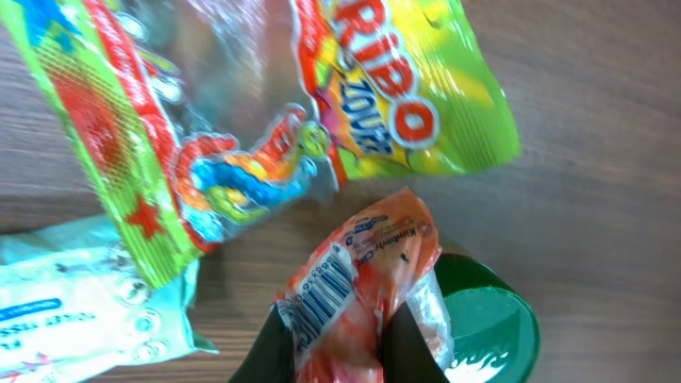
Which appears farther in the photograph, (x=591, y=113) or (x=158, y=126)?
(x=591, y=113)

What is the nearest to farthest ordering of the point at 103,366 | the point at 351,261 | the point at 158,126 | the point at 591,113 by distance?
the point at 351,261 < the point at 158,126 < the point at 103,366 < the point at 591,113

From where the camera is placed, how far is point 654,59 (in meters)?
0.21

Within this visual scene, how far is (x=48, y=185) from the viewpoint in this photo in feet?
0.49

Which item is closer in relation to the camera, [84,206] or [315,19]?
[315,19]

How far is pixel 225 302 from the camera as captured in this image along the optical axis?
19.1cm

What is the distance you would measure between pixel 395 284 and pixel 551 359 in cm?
30.4

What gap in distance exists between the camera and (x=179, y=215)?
141mm

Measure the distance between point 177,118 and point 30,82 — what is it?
0.06 m

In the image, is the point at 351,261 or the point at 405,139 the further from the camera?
the point at 405,139

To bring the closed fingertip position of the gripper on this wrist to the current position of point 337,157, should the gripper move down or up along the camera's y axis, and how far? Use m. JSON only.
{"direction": "up", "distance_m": 0.049}

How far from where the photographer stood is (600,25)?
193 millimetres

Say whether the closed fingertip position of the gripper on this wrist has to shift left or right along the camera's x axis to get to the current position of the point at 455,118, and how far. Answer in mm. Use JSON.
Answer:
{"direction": "right", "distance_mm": 48}

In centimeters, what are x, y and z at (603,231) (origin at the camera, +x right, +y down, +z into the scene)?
(19.6, 2.9, 25.4)

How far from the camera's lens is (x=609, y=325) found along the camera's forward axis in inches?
11.81

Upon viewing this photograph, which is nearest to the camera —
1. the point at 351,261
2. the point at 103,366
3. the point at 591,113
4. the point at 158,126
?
the point at 351,261

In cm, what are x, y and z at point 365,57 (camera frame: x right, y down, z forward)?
(1.0, -5.4, 13.9)

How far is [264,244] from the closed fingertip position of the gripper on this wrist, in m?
0.10

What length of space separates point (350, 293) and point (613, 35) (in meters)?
0.23

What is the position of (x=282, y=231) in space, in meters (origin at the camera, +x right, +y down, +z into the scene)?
(-0.031, 0.021, 0.186)

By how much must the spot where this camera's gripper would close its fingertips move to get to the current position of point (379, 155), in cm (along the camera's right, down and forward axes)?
(1.7, -4.9, 5.4)

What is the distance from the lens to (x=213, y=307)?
19.0 cm

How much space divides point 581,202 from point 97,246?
0.28m

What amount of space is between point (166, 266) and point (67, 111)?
7.0 cm

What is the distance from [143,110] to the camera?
0.13 meters

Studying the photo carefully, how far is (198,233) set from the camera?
0.477 feet

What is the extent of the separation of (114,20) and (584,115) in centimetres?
24.7
